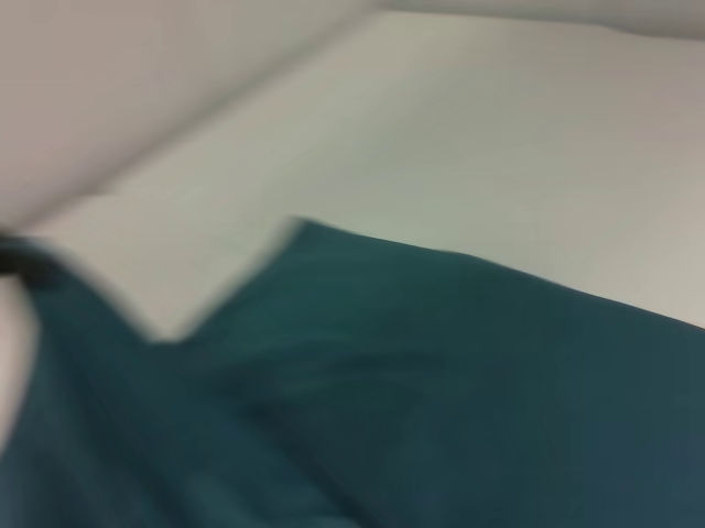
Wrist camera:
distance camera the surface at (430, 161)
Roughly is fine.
About 28 inches.
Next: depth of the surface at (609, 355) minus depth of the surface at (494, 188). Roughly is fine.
About -7 inches.
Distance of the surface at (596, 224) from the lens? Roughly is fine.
About 22 inches.
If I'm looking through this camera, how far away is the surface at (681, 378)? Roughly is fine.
About 17 inches.
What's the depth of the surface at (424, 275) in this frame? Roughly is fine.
About 22 inches.
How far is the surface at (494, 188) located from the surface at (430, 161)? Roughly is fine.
About 4 inches.
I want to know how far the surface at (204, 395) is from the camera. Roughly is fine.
About 20 inches.
